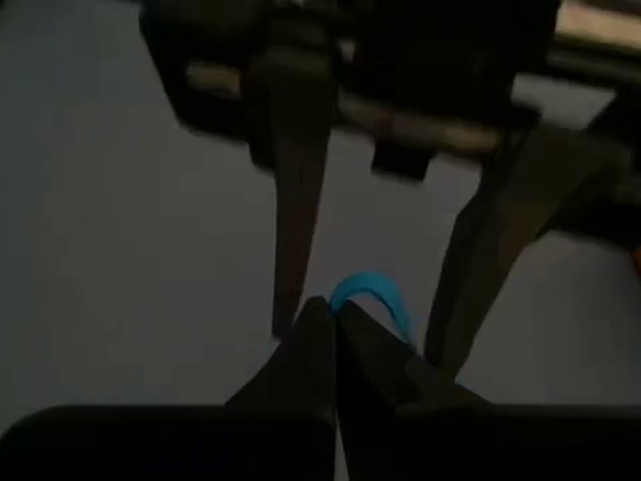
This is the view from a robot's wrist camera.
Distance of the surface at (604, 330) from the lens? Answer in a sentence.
It's about 11.9 in away.
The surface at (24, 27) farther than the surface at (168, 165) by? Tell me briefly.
Roughly 2.0 in farther from the camera.
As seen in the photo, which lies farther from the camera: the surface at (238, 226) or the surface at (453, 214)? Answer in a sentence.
The surface at (453, 214) is the farther one.
